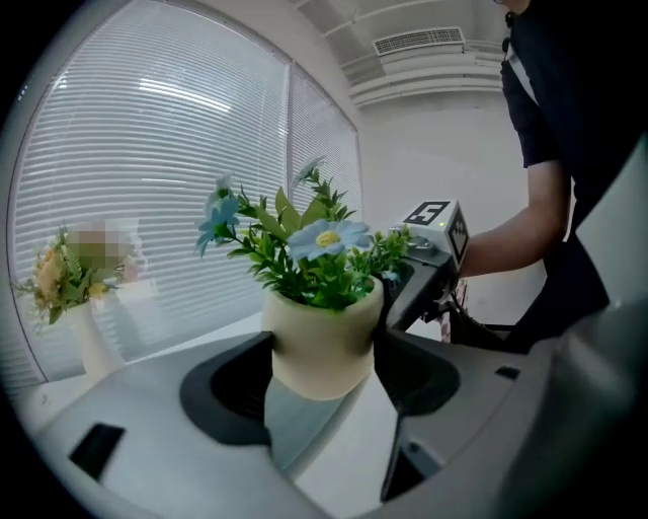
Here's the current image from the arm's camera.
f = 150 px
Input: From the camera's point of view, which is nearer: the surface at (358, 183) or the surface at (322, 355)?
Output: The surface at (322, 355), I think.
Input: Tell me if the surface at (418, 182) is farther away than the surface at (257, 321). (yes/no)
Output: yes
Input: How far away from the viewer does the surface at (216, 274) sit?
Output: It's 18.0 inches away.
